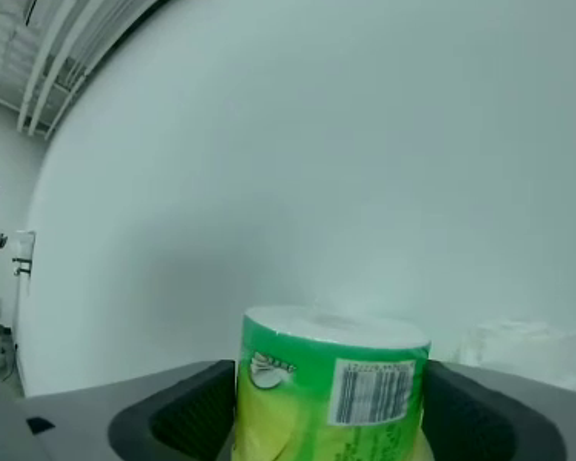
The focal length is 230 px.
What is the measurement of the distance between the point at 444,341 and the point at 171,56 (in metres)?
0.682

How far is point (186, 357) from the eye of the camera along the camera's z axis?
7.98 inches

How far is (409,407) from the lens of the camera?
5.7 cm

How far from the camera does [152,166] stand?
316mm

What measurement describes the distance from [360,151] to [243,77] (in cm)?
19.7

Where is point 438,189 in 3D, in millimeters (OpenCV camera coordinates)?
(93, -27, 126)

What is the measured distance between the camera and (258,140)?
213 millimetres

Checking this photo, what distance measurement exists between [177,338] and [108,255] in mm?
231

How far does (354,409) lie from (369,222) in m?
0.113

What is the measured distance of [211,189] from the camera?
230 mm

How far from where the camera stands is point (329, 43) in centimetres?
20.6

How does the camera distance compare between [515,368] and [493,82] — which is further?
[493,82]

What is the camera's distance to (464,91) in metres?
0.128

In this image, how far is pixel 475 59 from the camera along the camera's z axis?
12.7cm

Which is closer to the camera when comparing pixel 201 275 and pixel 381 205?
pixel 381 205

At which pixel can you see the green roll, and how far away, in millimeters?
(327, 427), 53 millimeters

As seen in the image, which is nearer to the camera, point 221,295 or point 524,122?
point 524,122

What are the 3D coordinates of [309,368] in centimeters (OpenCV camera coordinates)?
(0.5, 3.9, 5.9)
